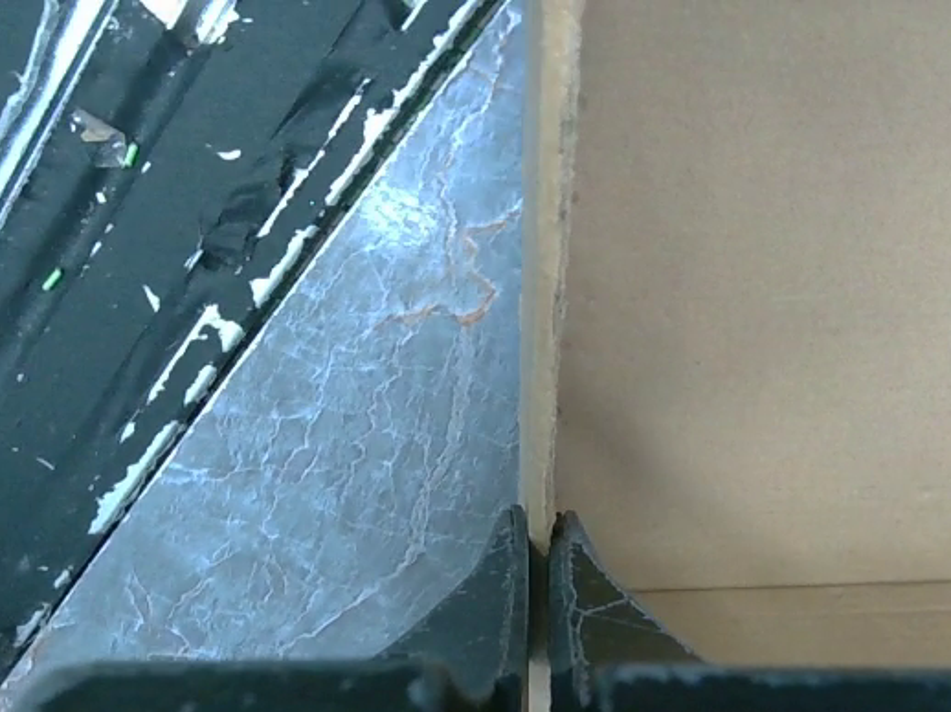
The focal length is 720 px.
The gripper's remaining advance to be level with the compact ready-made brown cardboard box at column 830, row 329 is 58 millimeters.
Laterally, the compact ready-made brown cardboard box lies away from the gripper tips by 74 millimeters right.
